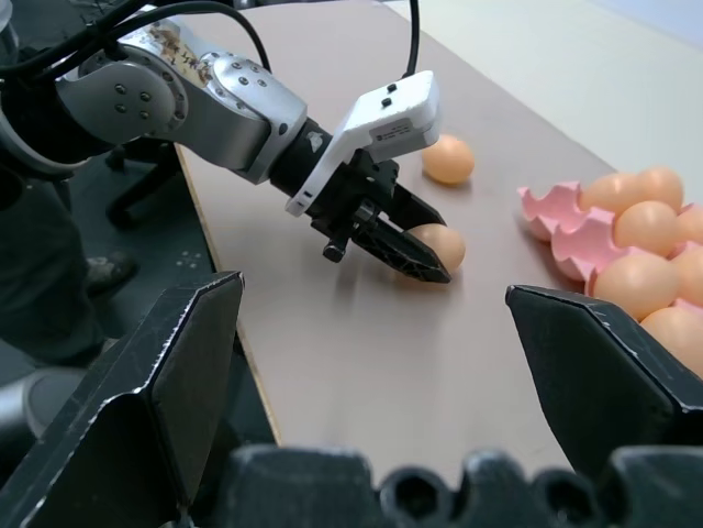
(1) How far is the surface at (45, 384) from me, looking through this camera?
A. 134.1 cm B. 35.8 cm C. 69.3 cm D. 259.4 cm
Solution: B
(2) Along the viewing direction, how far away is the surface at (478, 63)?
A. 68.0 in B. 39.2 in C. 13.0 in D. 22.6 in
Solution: D
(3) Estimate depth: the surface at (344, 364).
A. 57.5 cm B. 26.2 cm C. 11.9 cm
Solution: B
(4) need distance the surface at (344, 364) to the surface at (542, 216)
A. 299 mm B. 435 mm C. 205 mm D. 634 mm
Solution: C
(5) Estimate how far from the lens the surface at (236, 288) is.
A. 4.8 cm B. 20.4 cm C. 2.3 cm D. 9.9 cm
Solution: D
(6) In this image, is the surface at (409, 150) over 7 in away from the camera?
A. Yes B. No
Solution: A
